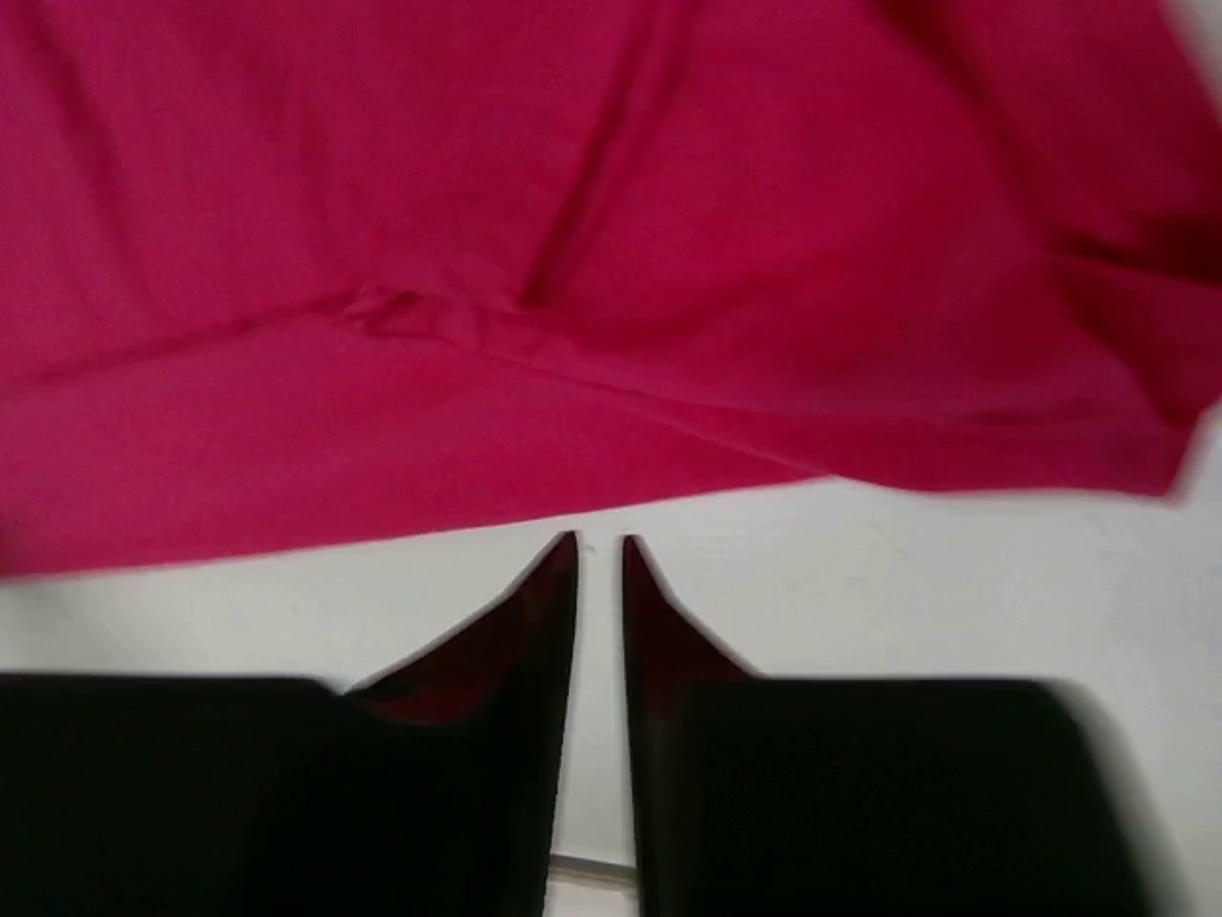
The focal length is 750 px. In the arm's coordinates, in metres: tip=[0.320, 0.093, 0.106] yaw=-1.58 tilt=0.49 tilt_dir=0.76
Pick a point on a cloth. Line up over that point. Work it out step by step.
Cloth: pixel (363, 268)
Spot straight below the gripper: (709, 386)
Gap right in the picture ≈ -0.116 m
Gap up in the picture ≈ 0.023 m
Picture right, in the arm's axes = (cos(yaw), sin(yaw)) = (cos(-1.58), sin(-1.58)) = (-0.009, -1.000)
Picture up, in the arm's axes = (-sin(yaw), cos(yaw)) = (1.000, -0.009)
Move = gap right × picture right + gap up × picture up = -0.116 × (-0.009, -1.000) + 0.023 × (1.000, -0.009) = (0.024, 0.116) m
Target = tip + move = (0.320, 0.093) + (0.024, 0.116) = (0.344, 0.209) m
Distance to move = √(0.024² + 0.116²) = 0.118 m
Lined up before moving (within 0.02 m)? 0.118 ≥ 0.02, so no
